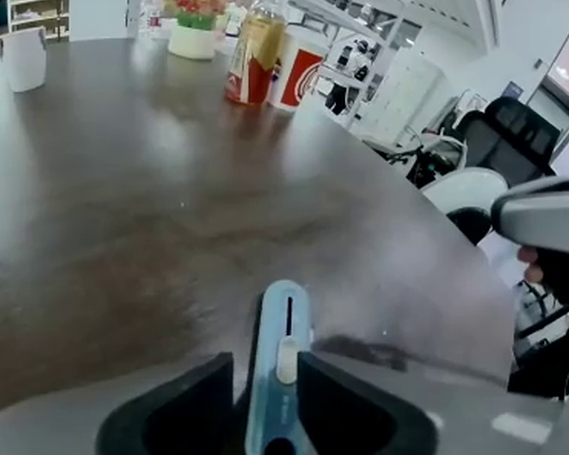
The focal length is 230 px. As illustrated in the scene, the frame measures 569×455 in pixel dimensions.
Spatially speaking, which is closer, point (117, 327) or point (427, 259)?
point (117, 327)

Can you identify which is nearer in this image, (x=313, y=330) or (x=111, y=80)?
(x=313, y=330)

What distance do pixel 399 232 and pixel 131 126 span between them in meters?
0.332

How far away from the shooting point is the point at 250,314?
13.2 cm

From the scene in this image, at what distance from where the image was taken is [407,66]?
3813 mm

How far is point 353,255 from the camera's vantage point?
205mm

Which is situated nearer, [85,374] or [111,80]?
[85,374]

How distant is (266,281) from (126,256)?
9.2cm

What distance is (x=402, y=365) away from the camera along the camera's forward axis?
0.146 metres

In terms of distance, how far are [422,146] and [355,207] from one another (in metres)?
0.729

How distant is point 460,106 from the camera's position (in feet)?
11.612

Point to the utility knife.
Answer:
(281, 324)

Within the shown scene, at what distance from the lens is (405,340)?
162mm

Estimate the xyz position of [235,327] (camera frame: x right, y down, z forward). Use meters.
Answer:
(-0.028, 0.057, 0.123)

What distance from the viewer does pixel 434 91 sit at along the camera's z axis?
3.906 meters

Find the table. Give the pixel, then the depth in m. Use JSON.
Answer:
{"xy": [83, 238], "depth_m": 0.119}

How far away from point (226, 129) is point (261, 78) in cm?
13.3

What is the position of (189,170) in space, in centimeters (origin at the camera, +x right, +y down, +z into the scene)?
(-8.6, -5.3, 20.1)

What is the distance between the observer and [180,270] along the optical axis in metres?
0.134
